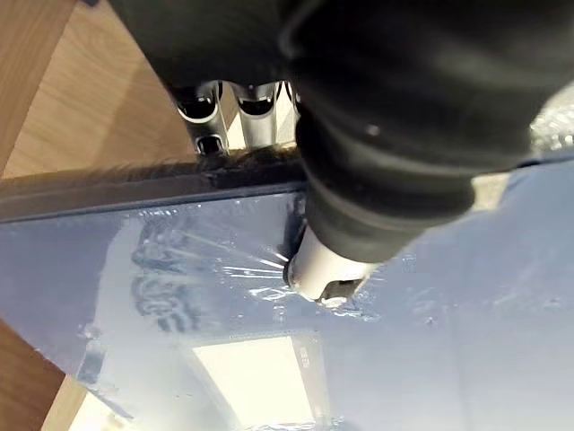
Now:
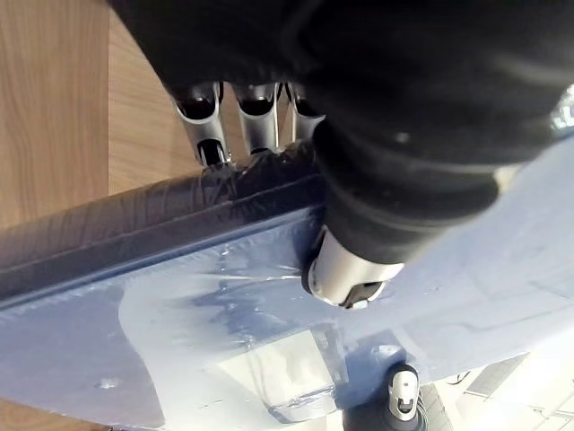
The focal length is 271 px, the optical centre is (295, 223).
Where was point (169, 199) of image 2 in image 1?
moved
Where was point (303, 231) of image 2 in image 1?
moved
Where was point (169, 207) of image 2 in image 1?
moved
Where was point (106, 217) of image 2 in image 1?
moved
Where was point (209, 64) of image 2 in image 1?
on the gripper
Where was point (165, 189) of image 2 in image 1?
moved
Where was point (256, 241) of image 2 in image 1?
moved
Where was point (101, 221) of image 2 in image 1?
moved
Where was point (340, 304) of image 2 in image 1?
on the gripper
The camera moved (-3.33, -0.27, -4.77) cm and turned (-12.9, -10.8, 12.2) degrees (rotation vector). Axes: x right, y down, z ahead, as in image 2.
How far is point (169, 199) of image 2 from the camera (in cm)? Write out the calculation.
In image 1: it moved, so can't triangulate
Depth by eye: about 9.3 cm
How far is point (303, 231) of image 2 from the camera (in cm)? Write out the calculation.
In image 1: it moved, so can't triangulate
Depth by eye: about 8.6 cm
